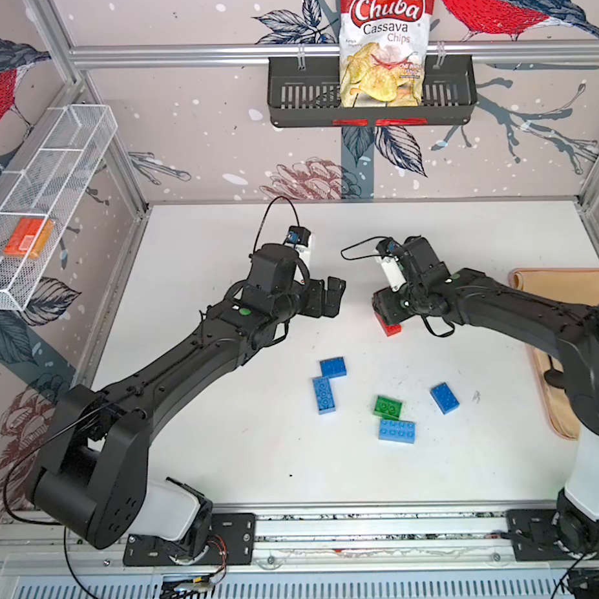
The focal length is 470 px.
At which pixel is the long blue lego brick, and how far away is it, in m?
(325, 404), 0.880 m
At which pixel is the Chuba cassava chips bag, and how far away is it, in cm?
(384, 12), 86.6 cm
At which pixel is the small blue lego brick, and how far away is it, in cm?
(334, 367), 91.5 cm
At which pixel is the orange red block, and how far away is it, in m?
(28, 238), 0.724 m
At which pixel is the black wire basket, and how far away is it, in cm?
(298, 91), 96.3 cm
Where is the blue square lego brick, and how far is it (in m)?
(441, 394), 0.885 m
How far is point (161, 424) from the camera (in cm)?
48.3
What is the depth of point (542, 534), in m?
0.74
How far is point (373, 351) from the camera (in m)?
0.97
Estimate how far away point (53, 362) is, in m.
0.92
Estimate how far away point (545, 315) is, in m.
0.56
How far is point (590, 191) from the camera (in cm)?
123.1
